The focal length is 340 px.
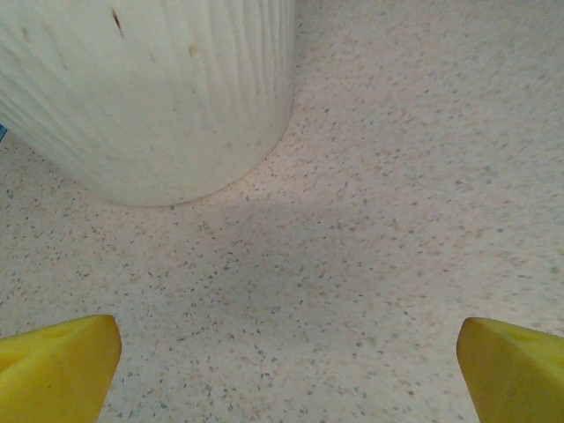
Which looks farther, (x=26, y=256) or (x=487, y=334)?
(x=26, y=256)

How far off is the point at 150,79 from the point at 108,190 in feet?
0.398

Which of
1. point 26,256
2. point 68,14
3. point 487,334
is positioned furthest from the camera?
point 26,256

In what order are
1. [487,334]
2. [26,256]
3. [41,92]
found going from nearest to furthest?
[487,334]
[41,92]
[26,256]

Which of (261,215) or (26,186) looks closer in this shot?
(261,215)

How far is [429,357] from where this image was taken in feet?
0.669

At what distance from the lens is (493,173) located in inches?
10.25

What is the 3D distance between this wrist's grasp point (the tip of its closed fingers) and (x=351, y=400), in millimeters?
134

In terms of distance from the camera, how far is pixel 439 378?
198mm

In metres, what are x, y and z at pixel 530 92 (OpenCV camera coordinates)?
(0.216, -0.104, 0.296)

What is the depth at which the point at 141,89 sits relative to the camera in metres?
0.171

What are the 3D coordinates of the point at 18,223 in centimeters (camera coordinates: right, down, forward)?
(-21.5, 1.0, 27.7)

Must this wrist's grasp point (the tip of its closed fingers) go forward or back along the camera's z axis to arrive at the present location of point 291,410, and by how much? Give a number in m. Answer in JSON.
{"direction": "forward", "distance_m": 0.104}

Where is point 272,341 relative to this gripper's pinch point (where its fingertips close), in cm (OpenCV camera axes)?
(-0.7, 4.8, 12.3)

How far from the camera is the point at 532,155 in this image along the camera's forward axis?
26.5 cm

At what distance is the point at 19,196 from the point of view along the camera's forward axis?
290 mm

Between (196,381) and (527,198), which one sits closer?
(196,381)

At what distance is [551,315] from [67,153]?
0.315 metres

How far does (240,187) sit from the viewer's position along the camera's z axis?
10.84 inches

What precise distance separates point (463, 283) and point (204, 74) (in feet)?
0.670

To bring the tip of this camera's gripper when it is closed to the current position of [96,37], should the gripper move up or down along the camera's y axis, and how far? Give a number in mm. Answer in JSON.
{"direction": "up", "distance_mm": 107}

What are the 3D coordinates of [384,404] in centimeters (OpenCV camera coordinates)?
(5.9, 11.1, 19.5)

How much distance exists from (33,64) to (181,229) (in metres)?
0.142

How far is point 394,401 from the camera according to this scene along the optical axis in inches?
7.67

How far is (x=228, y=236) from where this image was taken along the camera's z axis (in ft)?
0.837

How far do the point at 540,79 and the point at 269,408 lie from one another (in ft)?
1.139

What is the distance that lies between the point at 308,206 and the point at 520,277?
148mm
